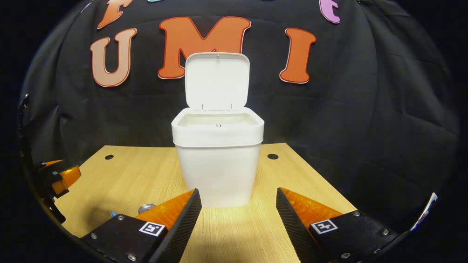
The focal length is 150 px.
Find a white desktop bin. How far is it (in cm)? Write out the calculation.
Position in the image: (221, 164)
Edge pixels: (172, 129), (263, 129)
Size in the image = 263 − 172 = 91 px
True size ≈ 16.9 cm
Depth = focal length × true size ÷ size in the image = 150 × 16.9 ÷ 91 = 27.9 cm
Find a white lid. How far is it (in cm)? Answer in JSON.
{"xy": [216, 70], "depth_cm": 39.4}
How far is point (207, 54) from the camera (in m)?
0.362
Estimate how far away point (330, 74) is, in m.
0.591
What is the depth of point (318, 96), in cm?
64.9
